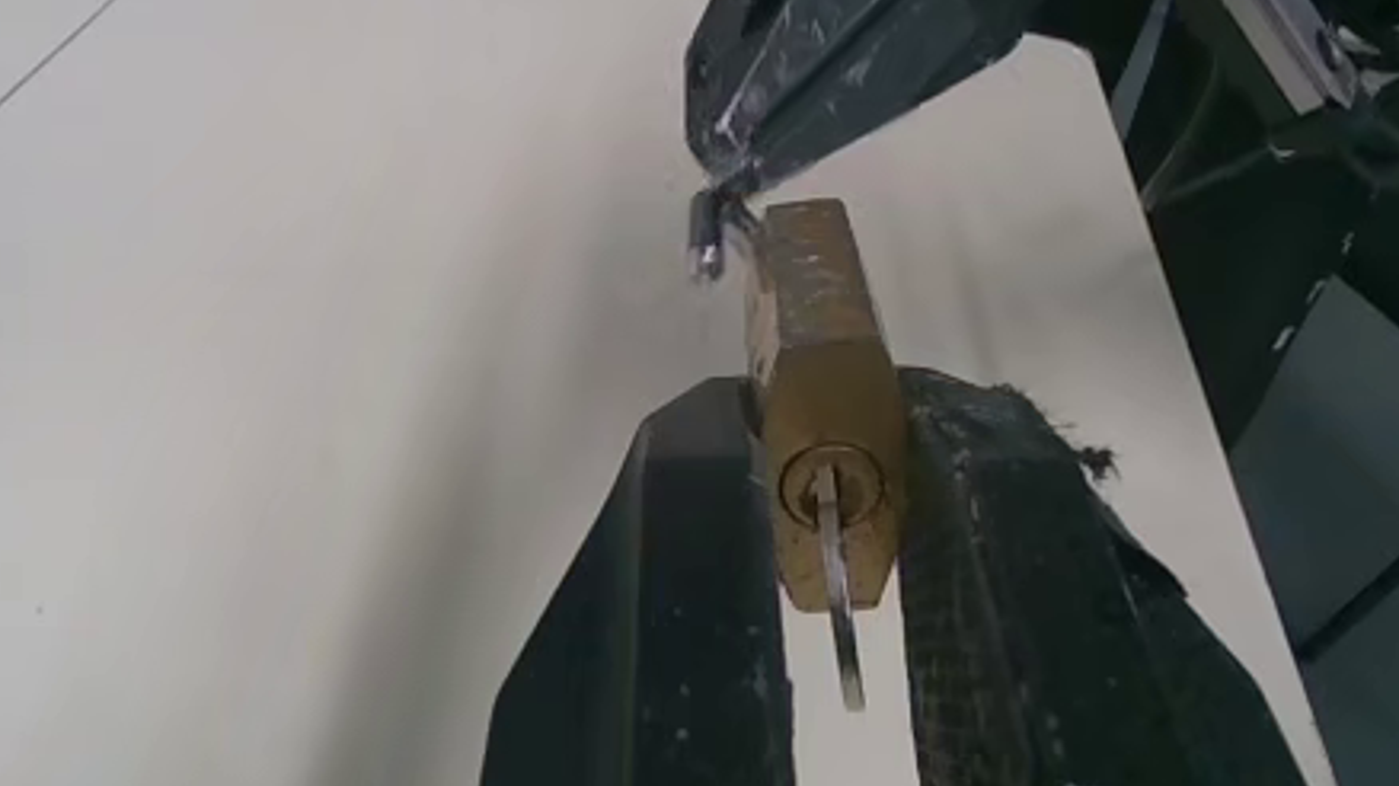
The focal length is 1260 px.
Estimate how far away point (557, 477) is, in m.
0.315
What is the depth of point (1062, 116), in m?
0.533
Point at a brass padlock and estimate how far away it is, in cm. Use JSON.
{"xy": [816, 400], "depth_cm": 9.3}
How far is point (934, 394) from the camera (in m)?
0.095
